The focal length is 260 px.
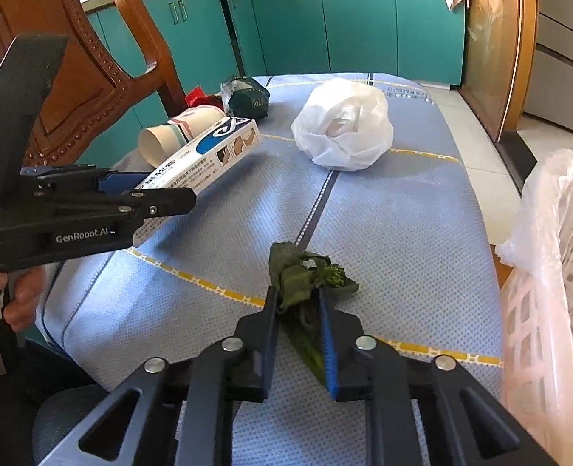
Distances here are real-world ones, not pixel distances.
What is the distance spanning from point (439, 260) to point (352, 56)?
5.207 ft

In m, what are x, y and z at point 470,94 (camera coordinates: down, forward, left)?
(-0.792, 1.058, -1.040)

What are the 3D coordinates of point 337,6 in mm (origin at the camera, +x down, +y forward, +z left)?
(-1260, 1029, -266)

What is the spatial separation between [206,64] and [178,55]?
7.37 inches

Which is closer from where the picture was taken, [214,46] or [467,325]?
[467,325]

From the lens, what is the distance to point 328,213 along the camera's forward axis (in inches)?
6.64

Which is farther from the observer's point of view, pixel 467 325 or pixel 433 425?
pixel 467 325

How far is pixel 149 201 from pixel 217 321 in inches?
3.00

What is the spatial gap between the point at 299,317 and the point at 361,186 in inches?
4.21

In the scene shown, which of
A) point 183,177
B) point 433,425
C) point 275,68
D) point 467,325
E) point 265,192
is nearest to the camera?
point 433,425

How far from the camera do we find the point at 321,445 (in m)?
0.085

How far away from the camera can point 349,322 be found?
90mm

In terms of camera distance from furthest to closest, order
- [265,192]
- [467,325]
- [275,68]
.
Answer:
[275,68], [265,192], [467,325]

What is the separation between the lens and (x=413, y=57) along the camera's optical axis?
1.144 metres

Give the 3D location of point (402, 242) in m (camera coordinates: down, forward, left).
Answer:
(0.006, 0.143, -0.068)

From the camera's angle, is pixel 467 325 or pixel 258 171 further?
pixel 258 171

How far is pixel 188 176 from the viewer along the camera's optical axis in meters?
0.168

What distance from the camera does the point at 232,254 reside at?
163 millimetres

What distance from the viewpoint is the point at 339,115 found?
15.3 cm

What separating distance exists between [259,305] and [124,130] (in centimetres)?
76.6

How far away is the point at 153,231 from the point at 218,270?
0.060m

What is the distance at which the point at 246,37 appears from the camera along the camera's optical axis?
111.8cm

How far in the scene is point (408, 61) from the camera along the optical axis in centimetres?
117.6
